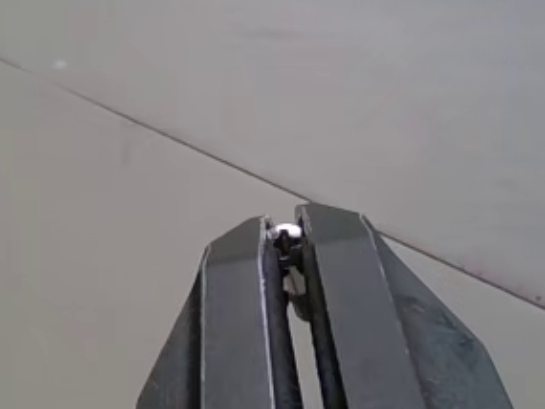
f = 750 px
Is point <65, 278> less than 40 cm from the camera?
Yes.
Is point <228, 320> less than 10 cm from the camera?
Yes.
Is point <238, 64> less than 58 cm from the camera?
Yes.
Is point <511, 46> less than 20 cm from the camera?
No.
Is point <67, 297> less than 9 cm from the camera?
No.
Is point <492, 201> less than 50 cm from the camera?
Yes.
